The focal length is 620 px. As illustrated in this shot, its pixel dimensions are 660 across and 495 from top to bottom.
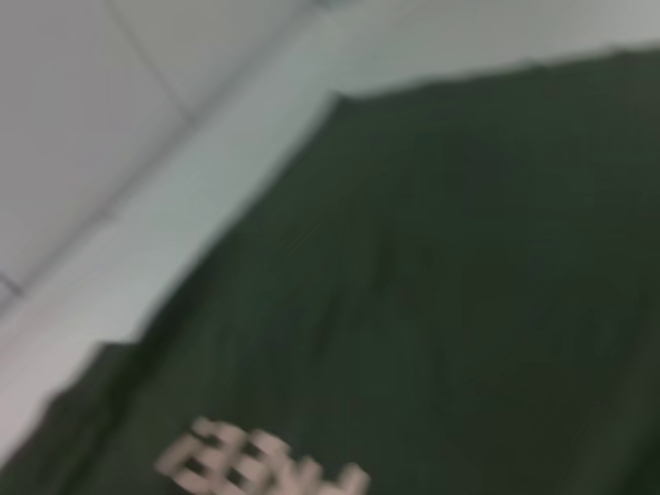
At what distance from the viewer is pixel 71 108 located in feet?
3.032

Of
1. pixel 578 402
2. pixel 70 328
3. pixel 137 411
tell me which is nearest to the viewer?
pixel 578 402

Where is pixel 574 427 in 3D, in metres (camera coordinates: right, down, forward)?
(0.126, 0.094, 0.333)

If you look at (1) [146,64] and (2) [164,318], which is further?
(1) [146,64]

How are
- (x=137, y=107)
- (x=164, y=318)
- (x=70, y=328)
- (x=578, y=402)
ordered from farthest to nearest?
(x=137, y=107) → (x=70, y=328) → (x=164, y=318) → (x=578, y=402)

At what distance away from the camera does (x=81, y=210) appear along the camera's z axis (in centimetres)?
94.7

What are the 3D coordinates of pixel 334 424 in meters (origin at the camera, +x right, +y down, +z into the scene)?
(-0.001, 0.115, 0.415)

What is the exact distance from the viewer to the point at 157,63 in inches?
40.17

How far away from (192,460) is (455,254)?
24.7 centimetres

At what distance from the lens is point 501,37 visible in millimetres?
721

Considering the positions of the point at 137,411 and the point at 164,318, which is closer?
the point at 137,411

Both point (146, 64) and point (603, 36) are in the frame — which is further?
point (146, 64)

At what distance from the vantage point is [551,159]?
20.26 inches

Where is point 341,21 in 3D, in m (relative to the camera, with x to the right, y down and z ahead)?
(0.009, -0.377, 1.032)

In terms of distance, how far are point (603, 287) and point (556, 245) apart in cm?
5.5

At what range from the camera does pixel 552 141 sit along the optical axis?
530 millimetres

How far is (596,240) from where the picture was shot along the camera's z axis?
426 millimetres

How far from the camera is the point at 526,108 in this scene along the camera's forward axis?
23.11 inches

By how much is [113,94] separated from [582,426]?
86.2 centimetres

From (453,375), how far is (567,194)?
0.574 feet

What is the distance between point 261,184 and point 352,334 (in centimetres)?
31.4

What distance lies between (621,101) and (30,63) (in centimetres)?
75.9

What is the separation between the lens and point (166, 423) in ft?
1.630
